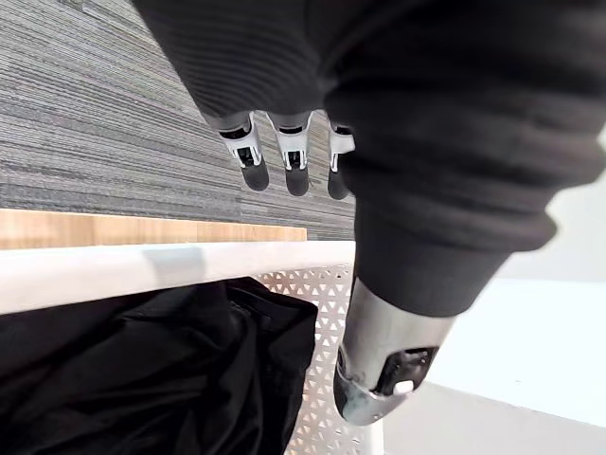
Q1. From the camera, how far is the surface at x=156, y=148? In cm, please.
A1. 63.2 cm

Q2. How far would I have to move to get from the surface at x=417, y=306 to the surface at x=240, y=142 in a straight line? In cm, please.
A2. 12.4 cm

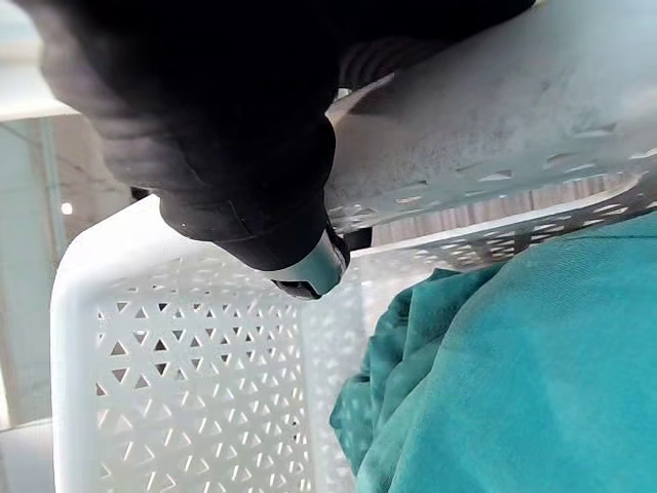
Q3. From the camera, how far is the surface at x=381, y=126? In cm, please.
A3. 7.1 cm

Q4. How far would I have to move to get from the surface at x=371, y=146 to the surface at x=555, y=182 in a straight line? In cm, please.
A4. 4.7 cm

